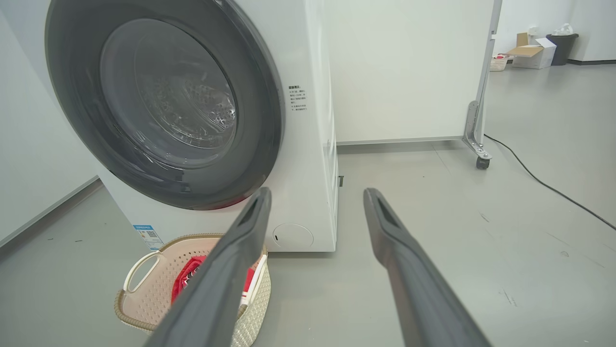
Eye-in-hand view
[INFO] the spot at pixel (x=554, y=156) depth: 37.7 in
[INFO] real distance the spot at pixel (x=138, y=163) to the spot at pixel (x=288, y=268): 18.5 in
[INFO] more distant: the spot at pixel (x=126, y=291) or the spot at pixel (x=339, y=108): the spot at pixel (x=339, y=108)
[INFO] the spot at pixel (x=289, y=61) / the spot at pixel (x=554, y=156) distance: 47.9 in
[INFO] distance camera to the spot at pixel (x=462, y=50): 34.1 in
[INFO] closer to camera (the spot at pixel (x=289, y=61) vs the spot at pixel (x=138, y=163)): the spot at pixel (x=289, y=61)
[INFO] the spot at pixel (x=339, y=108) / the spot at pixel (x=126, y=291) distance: 38.4 in
